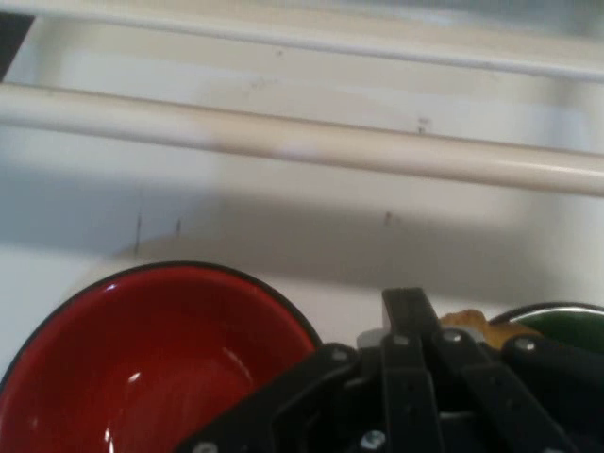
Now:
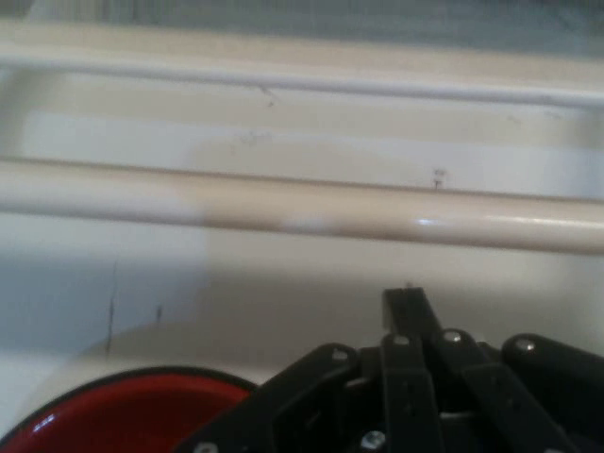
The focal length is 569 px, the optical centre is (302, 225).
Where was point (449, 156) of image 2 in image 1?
[433, 106]
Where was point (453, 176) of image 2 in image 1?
[435, 124]
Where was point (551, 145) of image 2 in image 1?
[524, 101]
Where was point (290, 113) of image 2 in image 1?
[296, 61]
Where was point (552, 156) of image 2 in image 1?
[524, 110]
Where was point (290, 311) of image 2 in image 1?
[287, 231]
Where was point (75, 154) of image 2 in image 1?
[107, 88]
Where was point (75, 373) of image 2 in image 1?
[108, 269]
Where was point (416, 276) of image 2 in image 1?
[395, 207]
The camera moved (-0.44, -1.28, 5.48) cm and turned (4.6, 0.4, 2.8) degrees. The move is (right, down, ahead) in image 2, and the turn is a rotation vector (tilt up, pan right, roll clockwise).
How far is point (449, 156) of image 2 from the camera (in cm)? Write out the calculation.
Same point in image 1: (433, 106)
Lens distortion: small
With the camera's turn undone = (433, 106) rotated by (-4.6, -0.4, -2.8) degrees = (422, 147)
Parallax in x = 422 − 449 = -27 px
Pixels from centre = 422 − 302 = 120 px
Depth = (focal length × move right − pixels from centre × move ahead) ÷ parallax = (569 × (-0.44) − 120 × 5.48) ÷ (-27) = (-250.36 − 657.6) ÷ (-27) = -907.96 ÷ (-27) = 33.6 cm
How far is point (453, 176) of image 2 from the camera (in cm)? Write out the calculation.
Same point in image 1: (435, 124)
Lens distortion: small
With the camera's turn undone = (435, 124) rotated by (-4.6, -0.4, -2.8) degrees = (425, 164)
Parallax in x = 425 − 453 = -28 px
Pixels from centre = 425 − 302 = 123 px
Depth = (focal length × move right − pixels from centre × move ahead) ÷ parallax = (569 × (-0.44) − 123 × 5.48) ÷ (-28) = (-250.36 − 674.04) ÷ (-28) = -924.4 ÷ (-28) = 33.0 cm
